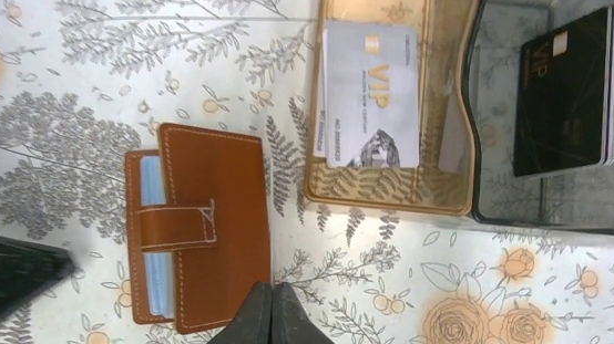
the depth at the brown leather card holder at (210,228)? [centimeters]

23.9 centimeters

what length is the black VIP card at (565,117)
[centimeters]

8.5 centimeters

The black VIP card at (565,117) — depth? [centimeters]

26.3 centimeters

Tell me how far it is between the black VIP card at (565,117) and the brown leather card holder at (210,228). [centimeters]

20.4 centimeters

